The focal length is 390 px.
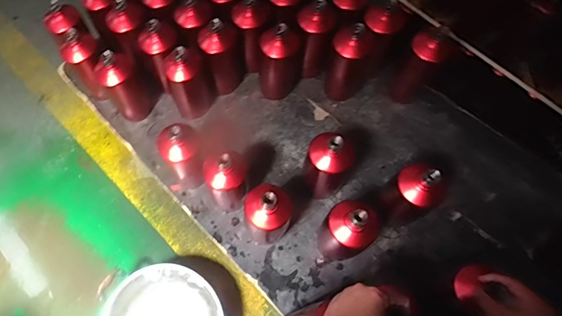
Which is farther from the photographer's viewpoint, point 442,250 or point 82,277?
point 82,277

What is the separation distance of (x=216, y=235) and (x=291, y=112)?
338 millimetres

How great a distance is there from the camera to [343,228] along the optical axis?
65.6 cm

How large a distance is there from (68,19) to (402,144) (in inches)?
31.01

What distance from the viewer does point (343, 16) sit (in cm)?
86.2

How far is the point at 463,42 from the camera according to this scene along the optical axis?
1.077 meters

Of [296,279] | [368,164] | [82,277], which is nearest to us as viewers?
[296,279]

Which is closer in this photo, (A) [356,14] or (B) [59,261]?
(A) [356,14]

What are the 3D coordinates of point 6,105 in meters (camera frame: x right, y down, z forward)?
(-1.120, -0.216, 1.438)

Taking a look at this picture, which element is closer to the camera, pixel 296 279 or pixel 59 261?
pixel 296 279

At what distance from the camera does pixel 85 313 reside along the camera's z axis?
1.200 meters

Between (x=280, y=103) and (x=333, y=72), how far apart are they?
14.3cm

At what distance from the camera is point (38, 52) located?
158.2 cm

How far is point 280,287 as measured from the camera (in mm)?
780

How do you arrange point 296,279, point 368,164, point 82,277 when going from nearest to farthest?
point 296,279 → point 368,164 → point 82,277

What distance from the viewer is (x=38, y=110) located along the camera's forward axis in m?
1.461

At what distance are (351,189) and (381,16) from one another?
1.172ft

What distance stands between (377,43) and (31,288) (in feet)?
4.277

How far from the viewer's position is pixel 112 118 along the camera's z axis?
0.898 m

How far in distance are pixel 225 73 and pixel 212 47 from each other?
108 millimetres

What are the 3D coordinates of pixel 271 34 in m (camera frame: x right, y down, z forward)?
(-0.022, -0.245, 0.777)

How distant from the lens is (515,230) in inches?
33.88

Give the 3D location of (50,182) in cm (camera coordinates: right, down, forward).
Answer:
(-88.4, 9.5, 138.1)
